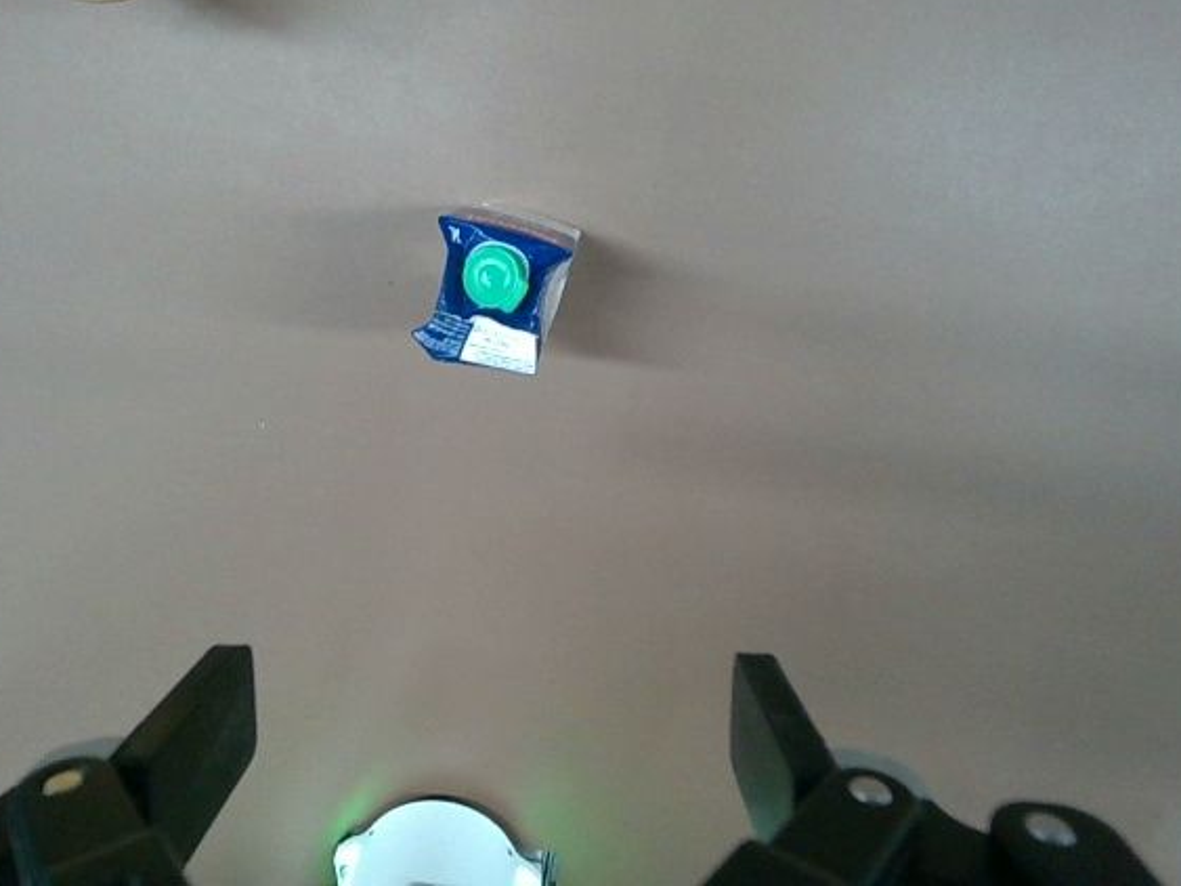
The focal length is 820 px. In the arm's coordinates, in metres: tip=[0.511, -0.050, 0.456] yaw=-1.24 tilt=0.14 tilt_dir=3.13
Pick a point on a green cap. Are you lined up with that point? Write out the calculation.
Green cap: pixel (494, 265)
Where the gripper would land: (559, 341)
Error right in the image ≈ -0.026 m
Error up in the image ≈ 0.070 m
Image right, in the arm's axes = (cos(yaw), sin(yaw)) = (cos(-1.24), sin(-1.24)) = (0.325, -0.946)
Image up, in the arm's axes = (-sin(yaw), cos(yaw)) = (0.946, 0.325)
Move = error right × image right + error up × image up = -0.026 × (0.325, -0.946) + 0.070 × (0.946, 0.325) = (0.058, 0.047) m
Target = tip + move = (0.511, -0.050) + (0.058, 0.047) = (0.569, -0.003) m
Length of the move = √(0.058² + 0.047²) = 0.075 m
Lined up (within 0.02 m)? 0.075 ≥ 0.02, so no
